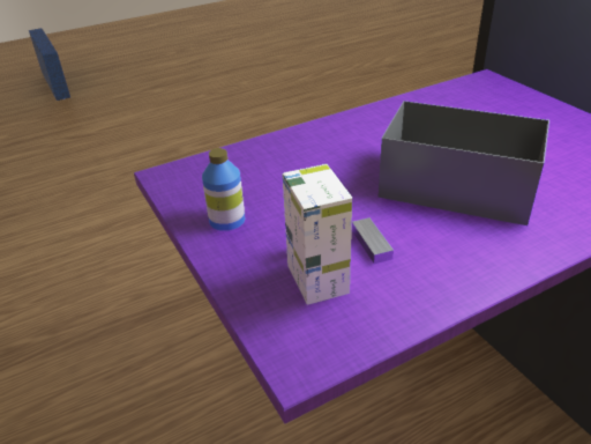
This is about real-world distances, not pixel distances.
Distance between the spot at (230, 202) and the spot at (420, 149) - 0.33 m
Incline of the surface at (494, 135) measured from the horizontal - 90 deg
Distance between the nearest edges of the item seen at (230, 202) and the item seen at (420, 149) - 0.25 m
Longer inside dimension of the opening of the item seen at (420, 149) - 0.26 m
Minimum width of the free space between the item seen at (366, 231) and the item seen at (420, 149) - 0.09 m
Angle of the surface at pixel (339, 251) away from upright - 0 deg
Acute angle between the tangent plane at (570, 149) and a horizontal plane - 0 deg
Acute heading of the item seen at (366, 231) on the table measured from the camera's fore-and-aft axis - 16 deg
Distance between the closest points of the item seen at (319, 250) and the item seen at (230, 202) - 0.14 m
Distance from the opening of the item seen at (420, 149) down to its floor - 0.12 m
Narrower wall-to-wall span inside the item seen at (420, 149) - 0.15 m
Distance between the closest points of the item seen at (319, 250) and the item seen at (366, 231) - 0.06 m
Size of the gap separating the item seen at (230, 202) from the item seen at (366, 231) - 0.19 m
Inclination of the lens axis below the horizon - 37 deg
